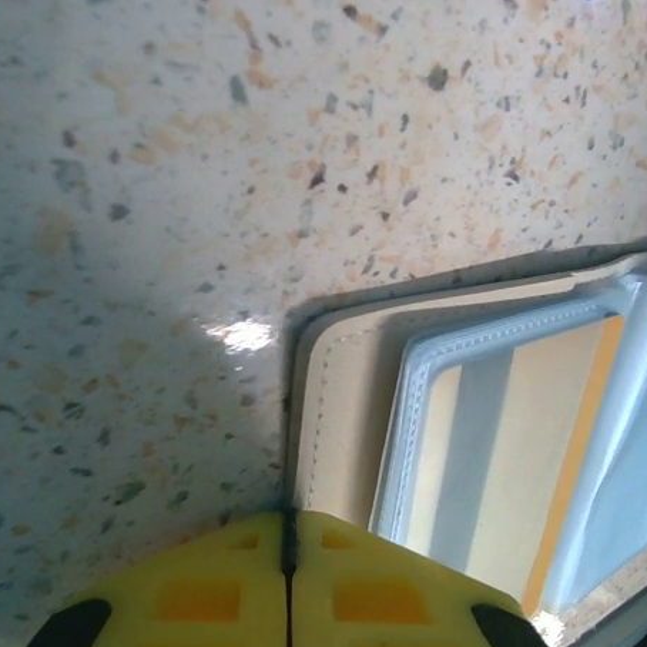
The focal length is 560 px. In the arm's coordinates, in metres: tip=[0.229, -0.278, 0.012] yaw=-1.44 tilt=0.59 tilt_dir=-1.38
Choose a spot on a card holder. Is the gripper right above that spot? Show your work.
Card holder: pixel (338, 411)
Spot straight below the gripper: (281, 533)
Offset right in the picture ≈ 0.008 m
Offset up in the picture ≈ 0.023 m
Picture right, in the arm's axes = (cos(yaw), sin(yaw)) = (cos(-1.44), sin(-1.44)) = (0.130, -0.991)
Picture up, in the arm's axes = (-sin(yaw), cos(yaw)) = (0.991, 0.130)
Move = offset right × picture right + offset up × picture up = 0.008 × (0.130, -0.991) + 0.023 × (0.991, 0.130) = (0.024, -0.005) m
Goal = tip + move = (0.229, -0.278) + (0.024, -0.005) = (0.253, -0.283) m
Length of the move = √(0.024² + (-0.005)²) = 0.025 m
Lined up (within 0.02 m)? 0.025 ≥ 0.02, so no
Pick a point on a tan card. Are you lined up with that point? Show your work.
Tan card: pixel (525, 426)
Spot straight below the gripper: (281, 533)
Offset right in the picture ≈ 0.048 m
Offset up in the picture ≈ 0.010 m
Picture right, in the arm's axes = (cos(yaw), sin(yaw)) = (cos(-1.44), sin(-1.44)) = (0.130, -0.991)
Picture up, in the arm's axes = (-sin(yaw), cos(yaw)) = (0.991, 0.130)
Move = offset right × picture right + offset up × picture up = 0.048 × (0.130, -0.991) + 0.010 × (0.991, 0.130) = (0.016, -0.046) m
Goal = tip + move = (0.229, -0.278) + (0.016, -0.046) = (0.245, -0.324) m
Length of the move = √(0.016² + (-0.046)²) = 0.049 m
Lined up (within 0.02 m)? 0.049 ≥ 0.02, so no
